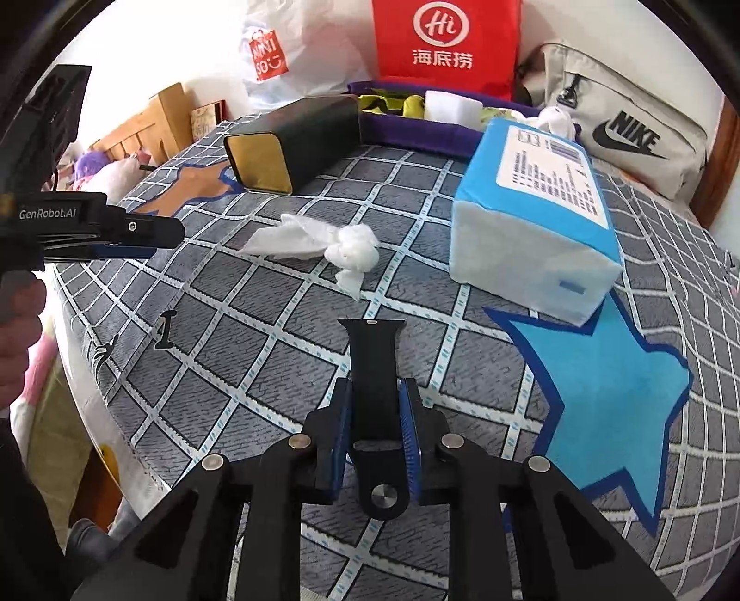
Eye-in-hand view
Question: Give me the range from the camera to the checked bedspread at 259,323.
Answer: 5.9 inches.

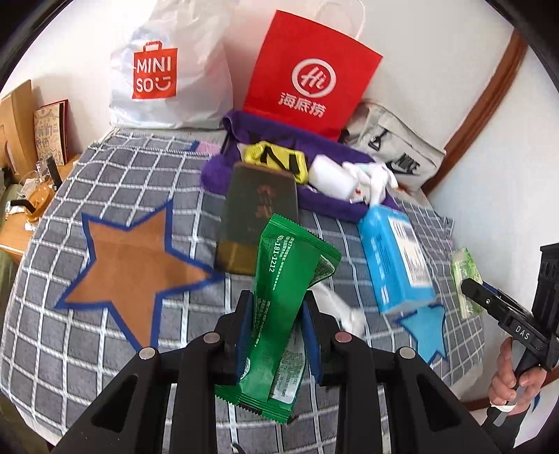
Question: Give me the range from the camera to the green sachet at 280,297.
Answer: 4.5 inches.

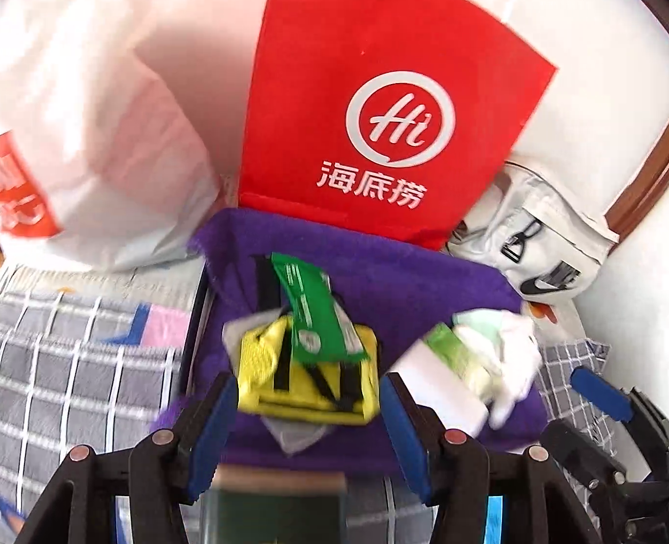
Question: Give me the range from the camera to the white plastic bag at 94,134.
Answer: 4.1 inches.

